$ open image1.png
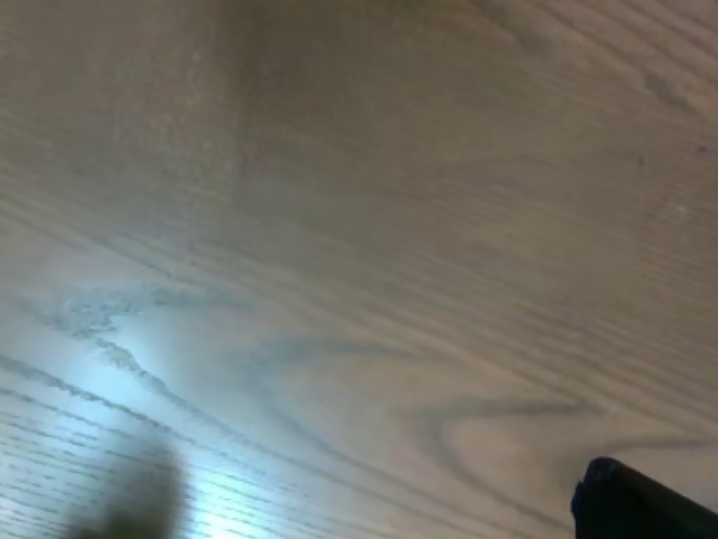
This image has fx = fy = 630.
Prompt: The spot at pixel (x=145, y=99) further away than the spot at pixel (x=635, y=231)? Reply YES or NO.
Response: NO

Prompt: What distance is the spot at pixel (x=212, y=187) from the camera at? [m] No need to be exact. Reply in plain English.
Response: From where the picture was taken, the spot at pixel (x=212, y=187) is about 0.33 meters away.

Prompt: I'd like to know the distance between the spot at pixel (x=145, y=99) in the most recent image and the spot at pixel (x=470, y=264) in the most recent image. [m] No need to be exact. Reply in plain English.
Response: The Euclidean distance from the spot at pixel (x=145, y=99) in the most recent image to the spot at pixel (x=470, y=264) in the most recent image measures 0.20 meters.

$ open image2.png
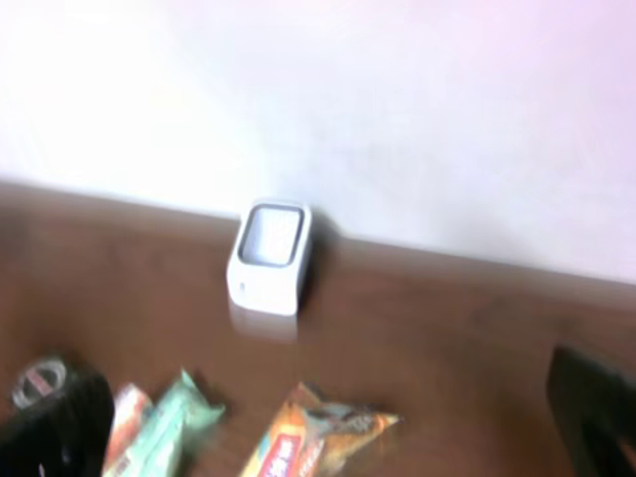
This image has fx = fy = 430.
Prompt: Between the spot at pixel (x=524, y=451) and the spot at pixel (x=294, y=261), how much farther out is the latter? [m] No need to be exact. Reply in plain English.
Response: Taking the spot at pixel (x=524, y=451) as the reference, the spot at pixel (x=294, y=261) is farther away by 0.09 meters.

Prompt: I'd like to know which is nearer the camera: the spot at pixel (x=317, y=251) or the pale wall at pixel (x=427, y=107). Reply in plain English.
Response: Of the spot at pixel (x=317, y=251) and the pale wall at pixel (x=427, y=107), the shallower in depth is the pale wall at pixel (x=427, y=107).

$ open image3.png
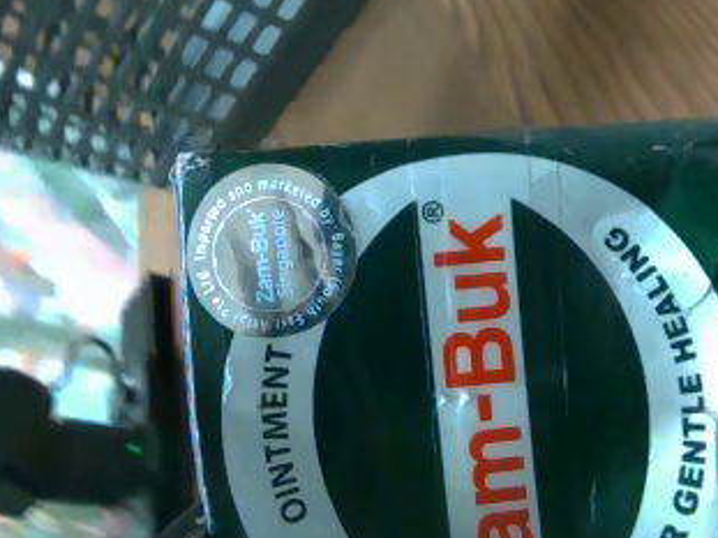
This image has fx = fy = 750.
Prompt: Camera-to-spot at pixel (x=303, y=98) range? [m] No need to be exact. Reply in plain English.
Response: Relative to the camera, the spot at pixel (x=303, y=98) sits at a depth of 0.64 meters.

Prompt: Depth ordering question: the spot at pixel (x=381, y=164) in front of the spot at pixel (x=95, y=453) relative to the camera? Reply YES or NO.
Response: YES

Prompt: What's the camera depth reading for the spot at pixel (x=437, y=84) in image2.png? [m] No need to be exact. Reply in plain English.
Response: The distance from the camera to the spot at pixel (x=437, y=84) in image2.png is 0.40 meters.

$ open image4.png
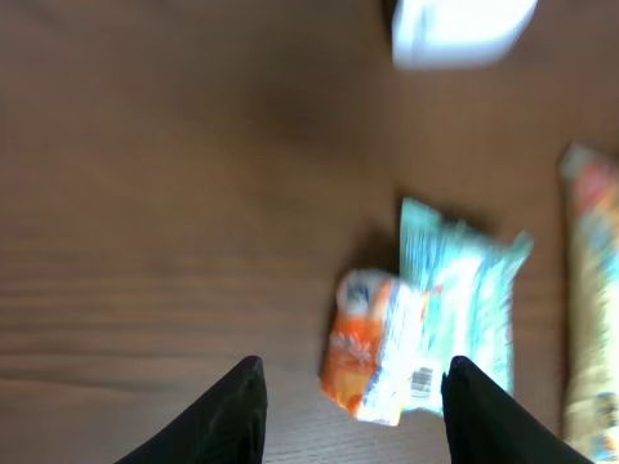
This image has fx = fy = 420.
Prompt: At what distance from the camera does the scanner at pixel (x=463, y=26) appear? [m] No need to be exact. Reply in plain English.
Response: Judging by eye, the scanner at pixel (x=463, y=26) is 0.25 meters from the camera.

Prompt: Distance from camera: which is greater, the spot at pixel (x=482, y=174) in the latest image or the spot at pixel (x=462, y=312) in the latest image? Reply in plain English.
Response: Comparing the spot at pixel (x=462, y=312) in the latest image and the spot at pixel (x=482, y=174) in the latest image, the more distant object is the spot at pixel (x=482, y=174) in the latest image.

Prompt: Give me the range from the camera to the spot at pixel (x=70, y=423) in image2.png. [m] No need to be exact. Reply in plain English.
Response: The estimated depth of the spot at pixel (x=70, y=423) in image2.png from the camera is 0.08 meters.

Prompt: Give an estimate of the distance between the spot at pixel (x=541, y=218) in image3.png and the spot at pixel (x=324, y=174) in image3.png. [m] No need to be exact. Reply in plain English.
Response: As the crow flies, the spot at pixel (x=541, y=218) in image3.png to the spot at pixel (x=324, y=174) in image3.png is 0.02 meters.

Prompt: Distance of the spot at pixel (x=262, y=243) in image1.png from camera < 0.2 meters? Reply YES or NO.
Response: NO

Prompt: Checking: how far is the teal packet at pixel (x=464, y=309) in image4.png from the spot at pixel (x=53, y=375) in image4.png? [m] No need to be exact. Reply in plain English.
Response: Measured point to point, the teal packet at pixel (x=464, y=309) in image4.png and the spot at pixel (x=53, y=375) in image4.png are 0.23 meters apart.

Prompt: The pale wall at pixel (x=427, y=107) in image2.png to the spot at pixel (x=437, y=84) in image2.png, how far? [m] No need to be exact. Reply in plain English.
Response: The real-world distance between the pale wall at pixel (x=427, y=107) in image2.png and the spot at pixel (x=437, y=84) in image2.png is approximately 0.03 meters.

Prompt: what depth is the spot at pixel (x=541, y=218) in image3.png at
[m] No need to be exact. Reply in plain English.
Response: Looking through the camera, the spot at pixel (x=541, y=218) in image3.png is about 0.08 meters away.

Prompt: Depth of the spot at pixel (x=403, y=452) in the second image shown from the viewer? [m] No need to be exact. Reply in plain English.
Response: The spot at pixel (x=403, y=452) in the second image shown sits 0.40 meters from the camera.

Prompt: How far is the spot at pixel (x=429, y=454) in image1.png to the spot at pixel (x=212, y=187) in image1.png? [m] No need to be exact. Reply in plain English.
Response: distance from the spot at pixel (x=429, y=454) in image1.png to the spot at pixel (x=212, y=187) in image1.png is roughly 0.20 meters

